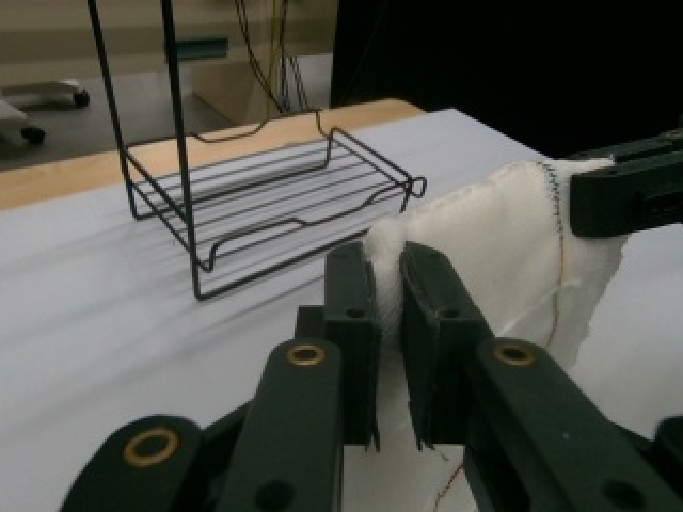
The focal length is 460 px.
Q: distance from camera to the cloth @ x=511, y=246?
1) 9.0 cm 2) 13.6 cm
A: 2) 13.6 cm
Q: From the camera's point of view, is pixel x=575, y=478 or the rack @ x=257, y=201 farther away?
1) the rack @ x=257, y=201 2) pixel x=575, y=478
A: 1) the rack @ x=257, y=201
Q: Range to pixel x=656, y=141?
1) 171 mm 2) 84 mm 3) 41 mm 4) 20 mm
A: 1) 171 mm
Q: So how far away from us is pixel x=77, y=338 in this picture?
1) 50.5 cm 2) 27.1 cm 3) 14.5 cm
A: 2) 27.1 cm
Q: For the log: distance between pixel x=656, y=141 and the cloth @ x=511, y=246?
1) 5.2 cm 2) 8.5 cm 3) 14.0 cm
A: 2) 8.5 cm
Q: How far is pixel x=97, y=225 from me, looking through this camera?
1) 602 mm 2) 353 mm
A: 2) 353 mm
